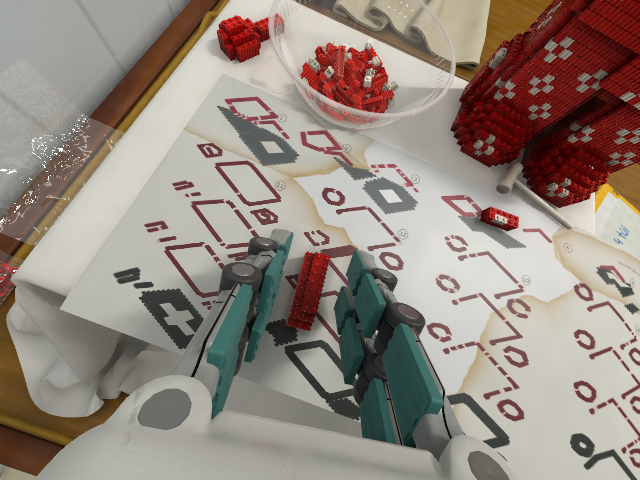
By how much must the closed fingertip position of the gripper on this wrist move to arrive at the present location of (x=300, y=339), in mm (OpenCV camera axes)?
(-11, 44, 31)

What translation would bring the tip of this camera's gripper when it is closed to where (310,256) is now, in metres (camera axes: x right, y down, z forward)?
(-0.003, -0.016, 0.032)

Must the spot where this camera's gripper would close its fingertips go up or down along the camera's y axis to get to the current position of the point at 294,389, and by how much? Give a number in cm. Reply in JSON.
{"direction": "down", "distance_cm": 7.5}

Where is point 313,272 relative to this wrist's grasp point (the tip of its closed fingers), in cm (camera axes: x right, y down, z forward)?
(-0.1, -0.6, 2.3)

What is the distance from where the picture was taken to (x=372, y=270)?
0.431 ft

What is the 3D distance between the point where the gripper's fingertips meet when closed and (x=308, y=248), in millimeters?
56

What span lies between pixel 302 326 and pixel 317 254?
5.1 cm

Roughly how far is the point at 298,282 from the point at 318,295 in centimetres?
1.7

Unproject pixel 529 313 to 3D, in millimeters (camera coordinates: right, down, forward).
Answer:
(182, 64, 212)

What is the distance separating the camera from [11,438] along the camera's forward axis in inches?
13.59

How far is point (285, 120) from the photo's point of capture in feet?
0.746

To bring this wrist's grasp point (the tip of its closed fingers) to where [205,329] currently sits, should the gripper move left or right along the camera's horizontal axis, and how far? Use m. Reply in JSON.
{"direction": "left", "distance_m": 0.028}

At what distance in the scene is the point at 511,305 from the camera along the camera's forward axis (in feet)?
0.695

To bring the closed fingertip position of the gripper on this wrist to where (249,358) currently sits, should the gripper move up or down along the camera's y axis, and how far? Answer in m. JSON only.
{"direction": "down", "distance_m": 0.026}

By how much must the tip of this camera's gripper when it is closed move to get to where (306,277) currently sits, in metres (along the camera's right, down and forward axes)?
(-0.006, -0.002, 0.029)

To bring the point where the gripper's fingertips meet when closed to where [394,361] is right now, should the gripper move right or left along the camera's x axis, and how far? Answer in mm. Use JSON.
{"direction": "right", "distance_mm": 30}

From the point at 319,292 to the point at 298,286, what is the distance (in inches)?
0.62

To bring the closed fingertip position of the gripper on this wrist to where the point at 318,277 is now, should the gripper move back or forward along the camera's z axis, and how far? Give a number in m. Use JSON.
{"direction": "forward", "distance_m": 0.024}

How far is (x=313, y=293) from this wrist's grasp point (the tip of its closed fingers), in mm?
22

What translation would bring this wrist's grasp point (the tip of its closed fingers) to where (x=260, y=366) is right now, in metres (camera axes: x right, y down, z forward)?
(-0.038, 0.059, 0.023)
